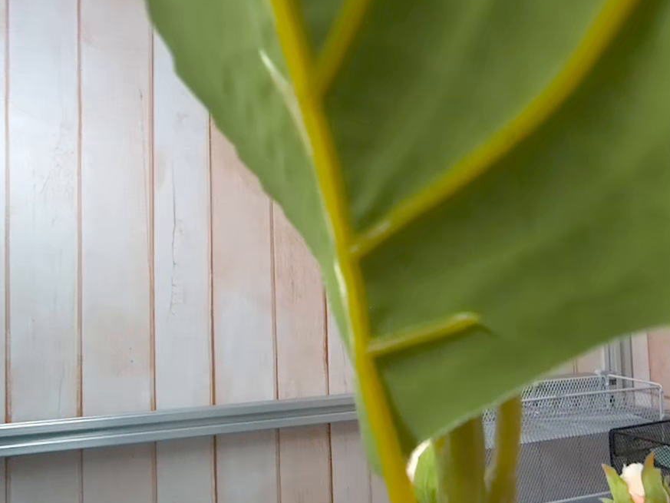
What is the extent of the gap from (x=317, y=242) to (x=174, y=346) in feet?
2.19

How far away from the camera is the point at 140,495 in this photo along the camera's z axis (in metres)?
0.66

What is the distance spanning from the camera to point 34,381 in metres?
0.68

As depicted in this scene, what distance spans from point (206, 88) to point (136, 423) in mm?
650

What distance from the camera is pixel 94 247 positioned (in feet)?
2.35

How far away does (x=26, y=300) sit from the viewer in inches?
27.48

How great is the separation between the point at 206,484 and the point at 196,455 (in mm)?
37

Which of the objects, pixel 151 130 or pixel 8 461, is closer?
pixel 8 461

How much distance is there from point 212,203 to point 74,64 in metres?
0.22

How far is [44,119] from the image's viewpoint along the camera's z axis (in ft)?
2.42

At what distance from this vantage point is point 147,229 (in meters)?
0.72

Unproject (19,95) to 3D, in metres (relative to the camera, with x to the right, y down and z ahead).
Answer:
(-0.356, -0.166, 0.739)

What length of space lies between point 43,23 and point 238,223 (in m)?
0.31

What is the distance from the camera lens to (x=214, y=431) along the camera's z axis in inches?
26.09

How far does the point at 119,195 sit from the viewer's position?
0.73 metres

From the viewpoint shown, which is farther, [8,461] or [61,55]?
[61,55]

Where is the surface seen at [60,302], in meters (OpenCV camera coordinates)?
(-0.308, 0.061, 0.700)

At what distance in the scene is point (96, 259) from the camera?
0.71 meters

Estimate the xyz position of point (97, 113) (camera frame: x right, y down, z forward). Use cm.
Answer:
(-27.7, -15.3, 74.4)

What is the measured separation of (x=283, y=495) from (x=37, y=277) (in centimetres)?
37.6
